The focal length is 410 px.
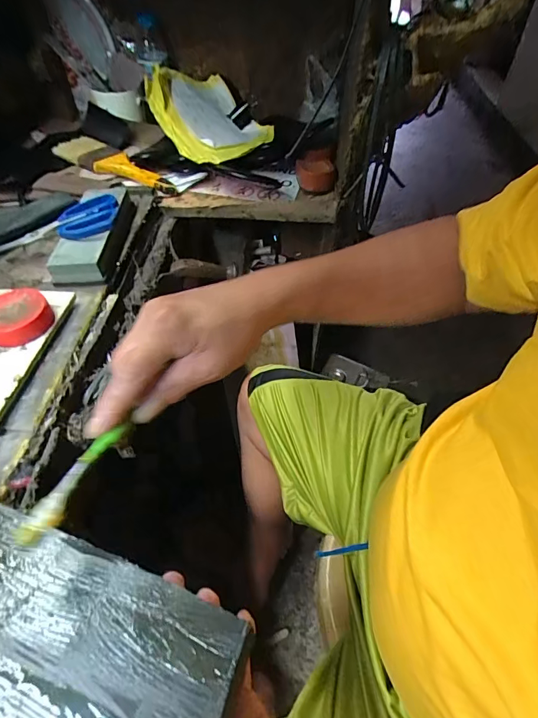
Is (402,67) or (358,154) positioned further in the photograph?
(358,154)

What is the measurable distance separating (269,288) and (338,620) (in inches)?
16.03

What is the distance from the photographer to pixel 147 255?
580mm

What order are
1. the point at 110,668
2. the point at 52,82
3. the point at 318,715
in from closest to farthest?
the point at 110,668
the point at 318,715
the point at 52,82

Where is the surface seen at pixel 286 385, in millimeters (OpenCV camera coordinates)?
(27, 40, 626)

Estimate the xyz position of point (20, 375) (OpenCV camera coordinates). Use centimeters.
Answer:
(-23.8, 1.6, 39.5)

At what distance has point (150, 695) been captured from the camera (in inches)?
8.72

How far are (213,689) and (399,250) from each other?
0.345m

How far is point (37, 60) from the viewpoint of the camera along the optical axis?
711mm

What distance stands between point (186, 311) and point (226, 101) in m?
0.643

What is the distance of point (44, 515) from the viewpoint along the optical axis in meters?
0.240

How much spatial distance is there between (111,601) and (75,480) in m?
0.078

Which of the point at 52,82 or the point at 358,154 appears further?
the point at 52,82

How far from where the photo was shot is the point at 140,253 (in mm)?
569

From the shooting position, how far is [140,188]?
0.631 metres

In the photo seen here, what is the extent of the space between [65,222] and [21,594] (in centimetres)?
42.1

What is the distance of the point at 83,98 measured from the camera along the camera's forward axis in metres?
0.791

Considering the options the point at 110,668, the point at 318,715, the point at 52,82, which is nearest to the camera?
the point at 110,668

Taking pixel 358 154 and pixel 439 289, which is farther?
pixel 358 154

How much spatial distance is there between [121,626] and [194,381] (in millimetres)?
155

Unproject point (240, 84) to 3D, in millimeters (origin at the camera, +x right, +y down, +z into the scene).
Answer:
(-57, -543, 812)

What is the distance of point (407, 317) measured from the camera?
1.271 ft

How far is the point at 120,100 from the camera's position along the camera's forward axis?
2.316ft
